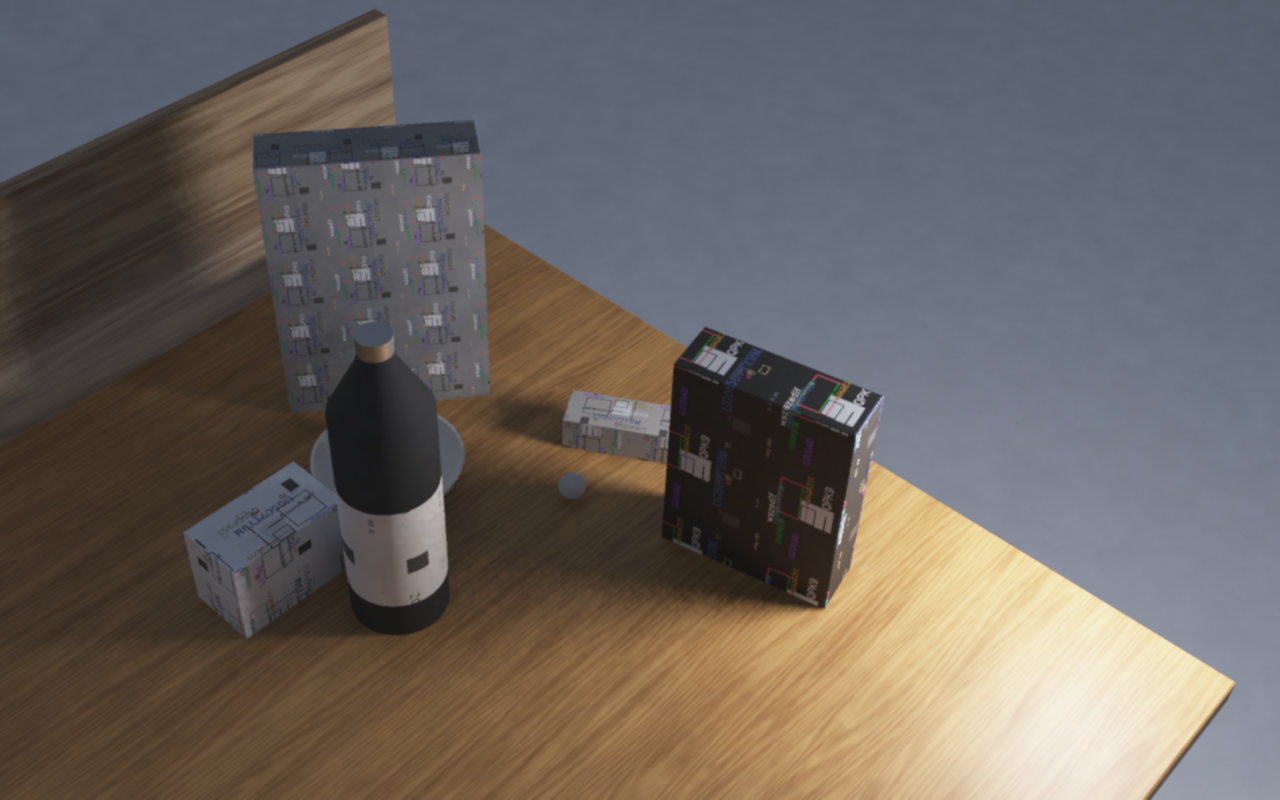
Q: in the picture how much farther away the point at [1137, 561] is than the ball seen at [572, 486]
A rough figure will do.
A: Roughly 91 centimetres.
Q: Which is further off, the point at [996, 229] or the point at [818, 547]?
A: The point at [996, 229].
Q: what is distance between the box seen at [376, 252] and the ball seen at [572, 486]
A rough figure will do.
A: Roughly 28 centimetres.
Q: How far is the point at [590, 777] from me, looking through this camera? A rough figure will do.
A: Roughly 129 centimetres.
